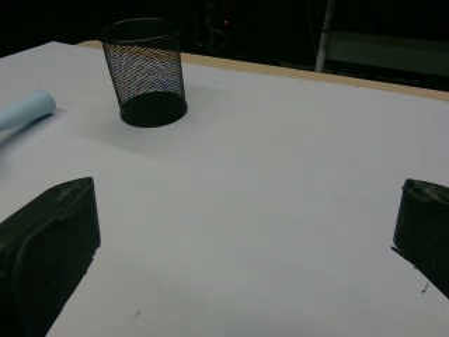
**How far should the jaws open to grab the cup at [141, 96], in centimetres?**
7.5 centimetres

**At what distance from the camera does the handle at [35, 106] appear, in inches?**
Its depth is about 14.1 inches.

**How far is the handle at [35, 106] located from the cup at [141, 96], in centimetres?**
roughly 13.5 centimetres

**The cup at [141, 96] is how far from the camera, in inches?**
13.0 inches, roughly.

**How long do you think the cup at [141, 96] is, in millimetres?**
Looks like 128 millimetres.

